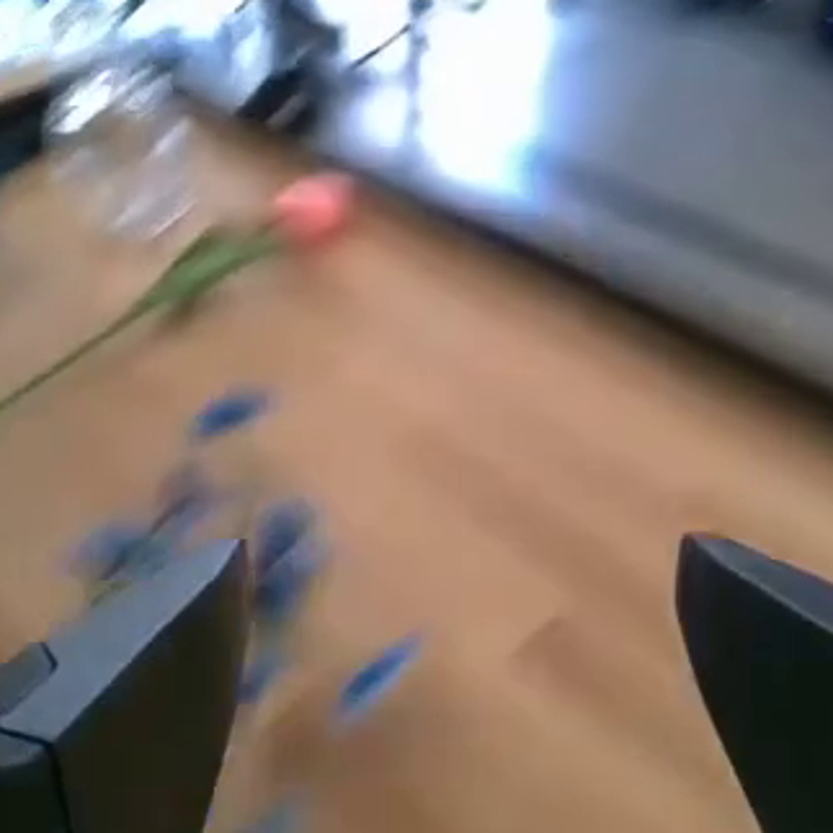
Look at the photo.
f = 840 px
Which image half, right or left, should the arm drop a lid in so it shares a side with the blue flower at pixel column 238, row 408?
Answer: left
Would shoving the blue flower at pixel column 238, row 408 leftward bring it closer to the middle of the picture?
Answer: no
